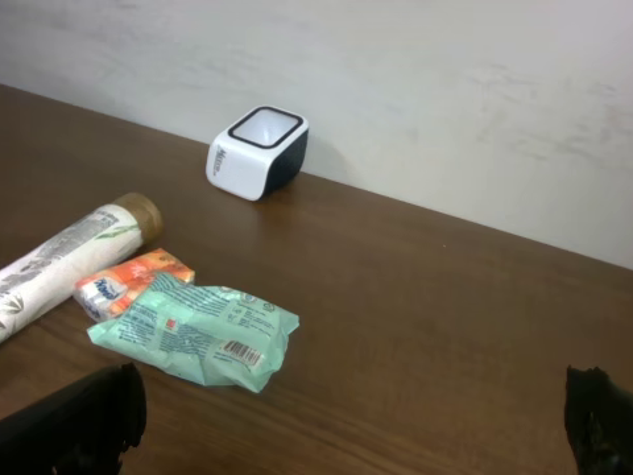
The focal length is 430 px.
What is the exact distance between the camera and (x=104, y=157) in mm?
582

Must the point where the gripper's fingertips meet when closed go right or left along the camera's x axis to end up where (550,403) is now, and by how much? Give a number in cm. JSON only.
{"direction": "right", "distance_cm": 17.9}

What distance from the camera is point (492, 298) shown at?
1.435 ft

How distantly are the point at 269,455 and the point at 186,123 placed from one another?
0.558 metres

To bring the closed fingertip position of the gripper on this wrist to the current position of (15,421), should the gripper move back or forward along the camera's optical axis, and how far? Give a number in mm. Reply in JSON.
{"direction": "back", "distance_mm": 24}

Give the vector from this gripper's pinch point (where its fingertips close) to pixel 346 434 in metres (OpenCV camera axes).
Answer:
(0.014, 0.093, 0.181)

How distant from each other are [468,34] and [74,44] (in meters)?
0.598

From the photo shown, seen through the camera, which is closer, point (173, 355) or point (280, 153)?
point (173, 355)

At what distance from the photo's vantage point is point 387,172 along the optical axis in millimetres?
610

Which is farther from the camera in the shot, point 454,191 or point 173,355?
point 454,191

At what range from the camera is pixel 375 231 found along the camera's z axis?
20.62 inches

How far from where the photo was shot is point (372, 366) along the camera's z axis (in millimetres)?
331

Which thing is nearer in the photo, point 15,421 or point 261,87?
point 15,421

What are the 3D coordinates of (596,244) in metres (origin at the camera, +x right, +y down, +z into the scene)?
(0.379, 0.010, 0.552)

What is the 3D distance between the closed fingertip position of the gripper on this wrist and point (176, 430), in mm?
207

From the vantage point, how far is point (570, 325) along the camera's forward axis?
41.9 cm

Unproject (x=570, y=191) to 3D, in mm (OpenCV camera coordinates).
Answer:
(330, -59, 534)

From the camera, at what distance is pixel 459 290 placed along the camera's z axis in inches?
17.44

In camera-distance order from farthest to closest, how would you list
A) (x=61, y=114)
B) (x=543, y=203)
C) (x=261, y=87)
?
(x=61, y=114), (x=261, y=87), (x=543, y=203)

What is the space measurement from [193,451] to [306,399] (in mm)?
79

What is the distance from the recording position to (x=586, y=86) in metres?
0.475

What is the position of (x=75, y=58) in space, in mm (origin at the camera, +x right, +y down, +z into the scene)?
(-384, -286, 703)

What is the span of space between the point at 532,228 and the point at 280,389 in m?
0.440

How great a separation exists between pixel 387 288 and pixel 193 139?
432 mm

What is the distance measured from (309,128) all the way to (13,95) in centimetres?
52.1

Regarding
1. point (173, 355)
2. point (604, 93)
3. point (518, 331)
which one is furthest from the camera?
point (604, 93)

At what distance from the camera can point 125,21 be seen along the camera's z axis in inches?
25.37
